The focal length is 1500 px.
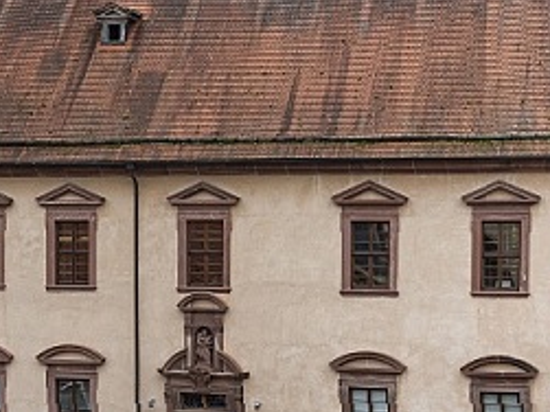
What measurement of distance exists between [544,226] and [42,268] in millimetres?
9547

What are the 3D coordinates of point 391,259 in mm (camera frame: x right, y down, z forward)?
(2112, 981, 27651)

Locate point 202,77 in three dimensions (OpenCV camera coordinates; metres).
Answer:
(-1.45, -2.57, 30.05)

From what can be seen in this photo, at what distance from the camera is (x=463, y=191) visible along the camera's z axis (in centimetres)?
2728

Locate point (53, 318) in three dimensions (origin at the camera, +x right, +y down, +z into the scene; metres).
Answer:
(-4.30, 2.20, 29.01)

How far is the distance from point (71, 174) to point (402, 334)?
276 inches

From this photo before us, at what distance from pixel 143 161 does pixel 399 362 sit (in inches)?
237

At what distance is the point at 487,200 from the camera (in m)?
27.1

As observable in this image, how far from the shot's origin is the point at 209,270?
93.4 ft

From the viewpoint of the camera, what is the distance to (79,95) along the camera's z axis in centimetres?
3017

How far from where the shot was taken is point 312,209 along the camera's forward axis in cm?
2795

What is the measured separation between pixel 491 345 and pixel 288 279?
3.90 meters

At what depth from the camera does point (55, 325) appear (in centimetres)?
2900

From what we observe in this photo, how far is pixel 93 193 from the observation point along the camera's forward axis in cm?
2875

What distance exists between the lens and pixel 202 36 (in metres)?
31.0

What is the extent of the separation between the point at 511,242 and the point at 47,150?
9.02 metres

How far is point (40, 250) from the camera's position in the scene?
29.1 meters

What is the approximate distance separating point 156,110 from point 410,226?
5.61 meters
